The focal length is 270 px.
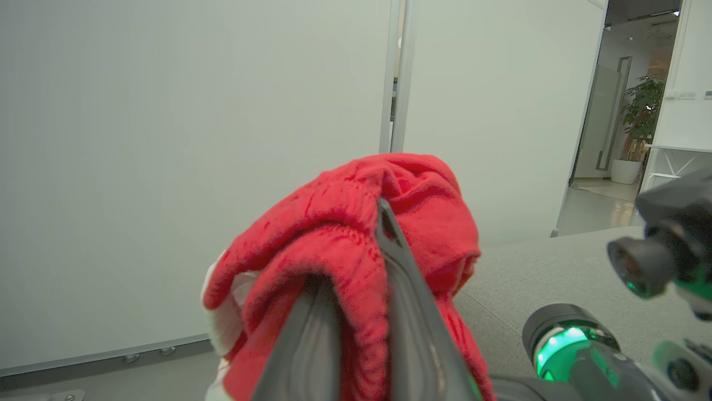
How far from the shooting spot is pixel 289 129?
0.69 meters

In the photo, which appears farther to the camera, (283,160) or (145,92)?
(283,160)

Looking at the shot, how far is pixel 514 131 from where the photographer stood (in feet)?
3.40

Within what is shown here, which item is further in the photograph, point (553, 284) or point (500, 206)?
point (500, 206)

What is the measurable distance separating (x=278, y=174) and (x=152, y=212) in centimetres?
29.4

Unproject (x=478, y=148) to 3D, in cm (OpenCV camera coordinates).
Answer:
(43.6, -15.2, 98.0)

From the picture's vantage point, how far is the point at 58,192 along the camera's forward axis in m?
0.52

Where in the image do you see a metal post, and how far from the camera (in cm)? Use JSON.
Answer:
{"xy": [404, 72], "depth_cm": 78.8}

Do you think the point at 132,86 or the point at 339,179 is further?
the point at 132,86

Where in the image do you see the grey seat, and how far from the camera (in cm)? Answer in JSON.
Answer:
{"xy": [534, 267], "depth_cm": 61.3}

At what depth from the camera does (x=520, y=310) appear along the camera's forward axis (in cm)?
48.4

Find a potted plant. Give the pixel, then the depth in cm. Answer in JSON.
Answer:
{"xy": [639, 111], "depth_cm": 373.6}

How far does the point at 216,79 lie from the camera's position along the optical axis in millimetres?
597

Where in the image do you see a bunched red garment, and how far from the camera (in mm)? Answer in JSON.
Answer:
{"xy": [423, 190], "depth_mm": 103}

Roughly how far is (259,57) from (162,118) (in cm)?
25.2

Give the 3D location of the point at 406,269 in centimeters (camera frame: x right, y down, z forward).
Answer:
(1.2, 2.0, 6.8)

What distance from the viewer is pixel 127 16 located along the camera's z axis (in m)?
0.51

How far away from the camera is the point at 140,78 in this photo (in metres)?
0.54

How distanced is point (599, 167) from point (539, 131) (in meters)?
4.13

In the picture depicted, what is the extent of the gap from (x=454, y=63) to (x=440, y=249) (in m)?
0.92

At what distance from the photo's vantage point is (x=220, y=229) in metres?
0.68
